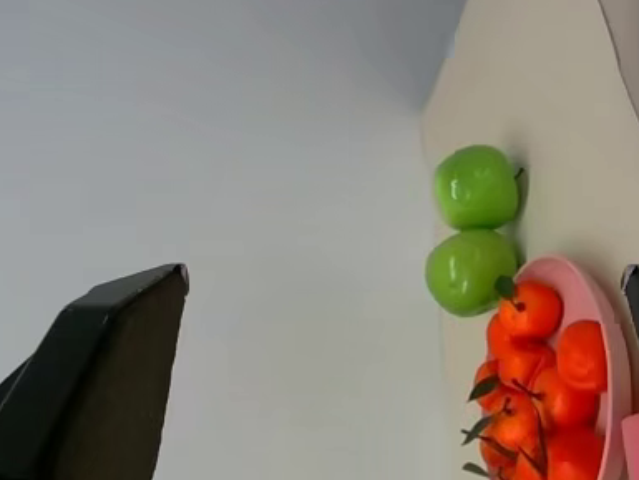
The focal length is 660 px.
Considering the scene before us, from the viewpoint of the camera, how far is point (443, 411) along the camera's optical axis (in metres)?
0.66

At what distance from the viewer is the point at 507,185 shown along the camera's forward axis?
524 mm

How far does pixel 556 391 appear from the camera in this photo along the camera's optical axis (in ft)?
1.21

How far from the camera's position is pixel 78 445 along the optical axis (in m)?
0.07

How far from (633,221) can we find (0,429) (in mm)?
368

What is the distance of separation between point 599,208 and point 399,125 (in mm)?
510

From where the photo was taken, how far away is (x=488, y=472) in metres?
0.45

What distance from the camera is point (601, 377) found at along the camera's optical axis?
1.126 feet

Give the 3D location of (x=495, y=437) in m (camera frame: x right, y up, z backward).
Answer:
(0.118, -0.133, -0.430)

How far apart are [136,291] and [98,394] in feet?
0.06

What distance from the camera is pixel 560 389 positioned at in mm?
368

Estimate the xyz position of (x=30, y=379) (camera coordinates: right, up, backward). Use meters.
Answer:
(-0.030, -0.014, -0.068)

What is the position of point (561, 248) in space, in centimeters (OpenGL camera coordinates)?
(16.8, -0.6, -44.6)

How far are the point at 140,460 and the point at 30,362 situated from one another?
2.0cm

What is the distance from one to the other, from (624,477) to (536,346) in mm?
110

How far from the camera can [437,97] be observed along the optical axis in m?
0.81

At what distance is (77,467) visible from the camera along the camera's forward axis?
65 millimetres
